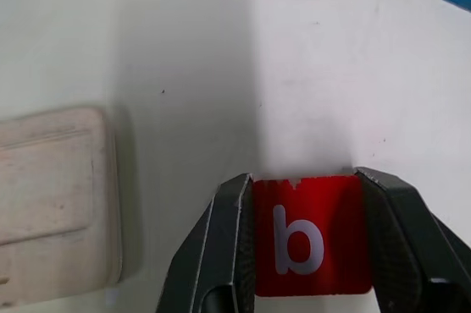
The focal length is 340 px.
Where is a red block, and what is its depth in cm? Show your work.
Location: (311, 228)
Opposite edges: (309, 179), (314, 294)
Size in the image = sqrt((314 - 309)^2 + (294 - 179)^2) = 115 px
Physical size ≈ 3.1 cm
Distance from the camera = focal length * physical size / size in the image = 340 * 3.1 / 115 = 9.2 cm
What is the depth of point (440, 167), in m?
0.109
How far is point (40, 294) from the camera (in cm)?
10.2
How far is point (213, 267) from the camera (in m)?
0.062
